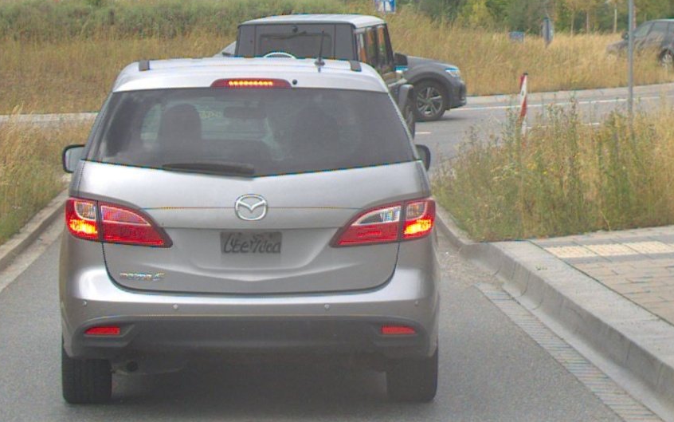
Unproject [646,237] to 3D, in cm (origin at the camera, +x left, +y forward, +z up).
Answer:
(-246, 2173, -21)

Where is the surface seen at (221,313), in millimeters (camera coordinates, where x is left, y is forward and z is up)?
(490, 11658, -431)

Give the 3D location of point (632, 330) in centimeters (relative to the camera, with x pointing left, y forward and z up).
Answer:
(-160, 1480, -64)

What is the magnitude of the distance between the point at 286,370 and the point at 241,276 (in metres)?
0.84

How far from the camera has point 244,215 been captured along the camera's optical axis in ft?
38.5

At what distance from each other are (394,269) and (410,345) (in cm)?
37

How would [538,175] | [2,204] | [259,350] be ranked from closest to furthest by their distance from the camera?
[259,350]
[2,204]
[538,175]

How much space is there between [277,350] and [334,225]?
59 cm

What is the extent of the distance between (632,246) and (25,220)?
18.8 ft

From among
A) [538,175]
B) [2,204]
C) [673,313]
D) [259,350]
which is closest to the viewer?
[259,350]

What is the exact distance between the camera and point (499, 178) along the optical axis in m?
25.7

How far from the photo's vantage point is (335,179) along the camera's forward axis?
11.8 meters

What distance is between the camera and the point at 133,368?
38.9 feet

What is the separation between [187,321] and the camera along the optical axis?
38.7 feet

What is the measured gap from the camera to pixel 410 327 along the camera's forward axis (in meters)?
11.8

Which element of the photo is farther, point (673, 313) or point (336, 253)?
point (673, 313)

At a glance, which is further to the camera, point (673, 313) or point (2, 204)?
point (2, 204)

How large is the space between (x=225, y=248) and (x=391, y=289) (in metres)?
0.74

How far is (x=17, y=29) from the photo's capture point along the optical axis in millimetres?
54432

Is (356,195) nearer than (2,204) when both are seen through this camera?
Yes

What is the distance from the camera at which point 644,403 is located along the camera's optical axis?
12.8 metres

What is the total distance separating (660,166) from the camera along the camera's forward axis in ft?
77.4

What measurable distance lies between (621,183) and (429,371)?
11530 mm
